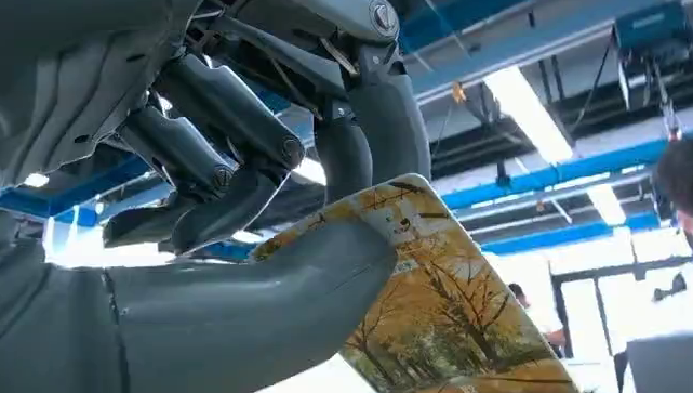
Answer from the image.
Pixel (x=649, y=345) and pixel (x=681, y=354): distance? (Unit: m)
0.019 m.

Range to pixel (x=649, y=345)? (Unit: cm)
30.3 cm.

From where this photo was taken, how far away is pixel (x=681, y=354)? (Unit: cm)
29.3 cm.

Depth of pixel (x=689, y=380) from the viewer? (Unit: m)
0.289 m.

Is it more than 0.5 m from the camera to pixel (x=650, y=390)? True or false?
False.

